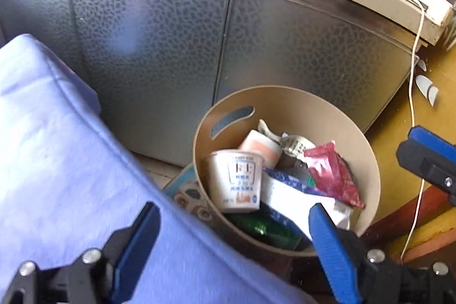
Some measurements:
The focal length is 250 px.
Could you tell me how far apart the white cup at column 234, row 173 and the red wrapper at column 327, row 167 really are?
Approx. 10 cm

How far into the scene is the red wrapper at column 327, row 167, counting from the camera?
Approx. 24 cm

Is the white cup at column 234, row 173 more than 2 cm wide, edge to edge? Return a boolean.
True

